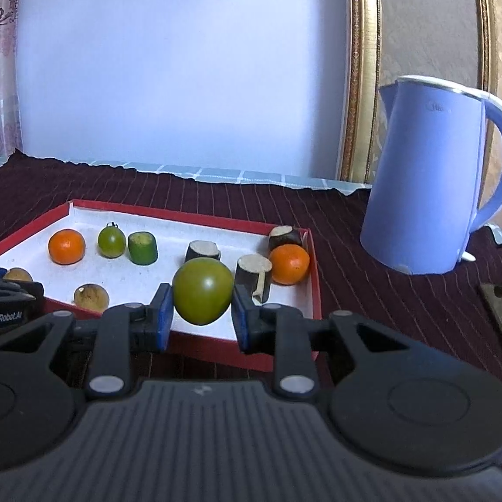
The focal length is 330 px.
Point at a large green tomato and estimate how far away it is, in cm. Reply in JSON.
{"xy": [202, 291], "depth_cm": 13.2}
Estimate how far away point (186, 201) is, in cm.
51.9
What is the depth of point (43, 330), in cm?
7.8
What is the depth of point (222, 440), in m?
0.043
